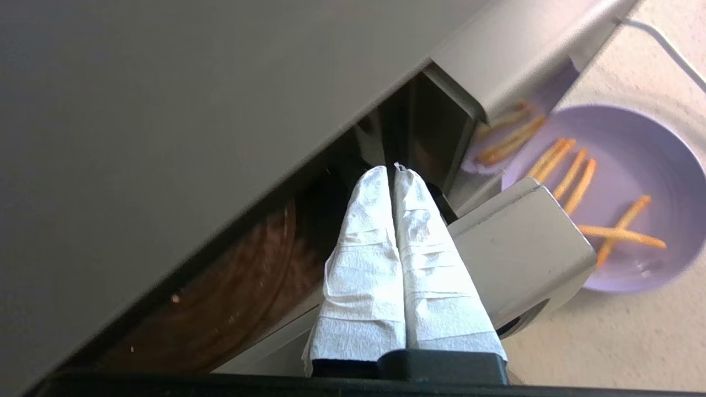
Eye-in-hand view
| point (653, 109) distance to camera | 40 cm |
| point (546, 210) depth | 13 cm |
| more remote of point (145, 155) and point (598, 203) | Point (598, 203) |
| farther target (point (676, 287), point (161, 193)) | Point (676, 287) |
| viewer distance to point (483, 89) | 12 cm |
